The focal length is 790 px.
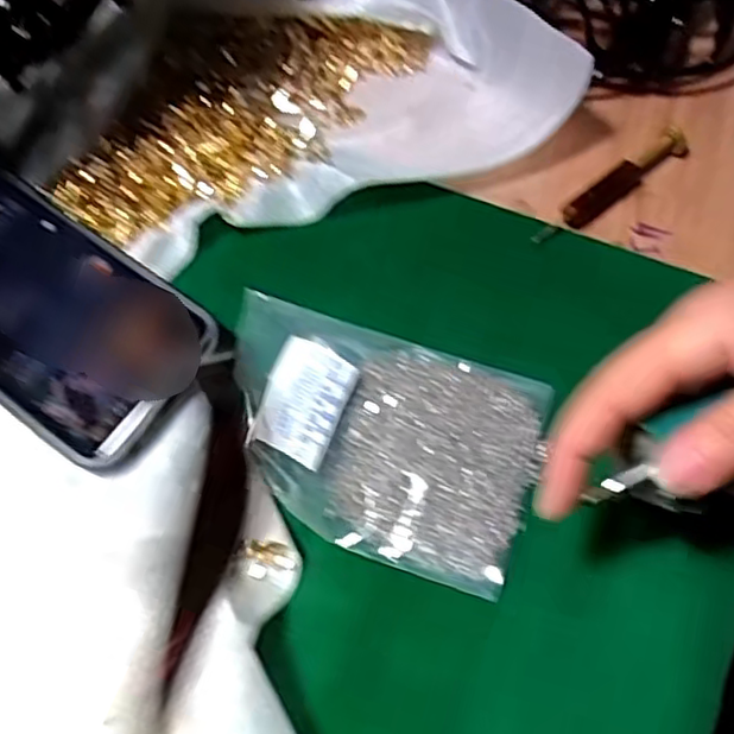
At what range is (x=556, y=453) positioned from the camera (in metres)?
0.246

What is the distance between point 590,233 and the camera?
0.372m

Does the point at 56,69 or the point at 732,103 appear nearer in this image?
the point at 56,69

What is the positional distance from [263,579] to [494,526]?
90 mm

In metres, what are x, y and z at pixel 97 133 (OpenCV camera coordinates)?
(-0.127, -0.111, 0.382)

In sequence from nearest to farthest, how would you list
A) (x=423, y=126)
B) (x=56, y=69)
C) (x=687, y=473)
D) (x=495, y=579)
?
(x=687, y=473)
(x=495, y=579)
(x=56, y=69)
(x=423, y=126)

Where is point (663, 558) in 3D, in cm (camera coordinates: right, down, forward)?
(11.3, 7.3, 29.2)

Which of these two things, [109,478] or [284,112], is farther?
[284,112]

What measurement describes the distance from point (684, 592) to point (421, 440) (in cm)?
11.5

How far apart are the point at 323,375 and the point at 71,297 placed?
0.379ft

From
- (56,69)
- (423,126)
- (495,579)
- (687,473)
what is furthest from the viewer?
(423,126)

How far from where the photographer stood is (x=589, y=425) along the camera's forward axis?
24.2 centimetres

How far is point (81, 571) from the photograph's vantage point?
12.06 inches

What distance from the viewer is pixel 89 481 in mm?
324

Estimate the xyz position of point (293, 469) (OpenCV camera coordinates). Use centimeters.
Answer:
(-2.7, 3.8, 29.7)

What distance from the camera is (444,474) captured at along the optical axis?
1.023 feet

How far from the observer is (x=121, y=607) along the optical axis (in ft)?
0.963

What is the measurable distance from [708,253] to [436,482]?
0.576ft

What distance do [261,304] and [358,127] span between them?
123mm

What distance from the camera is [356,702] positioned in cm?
28.2

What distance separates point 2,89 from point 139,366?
0.516 ft

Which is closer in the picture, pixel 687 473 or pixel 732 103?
pixel 687 473

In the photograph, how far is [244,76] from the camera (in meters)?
0.423
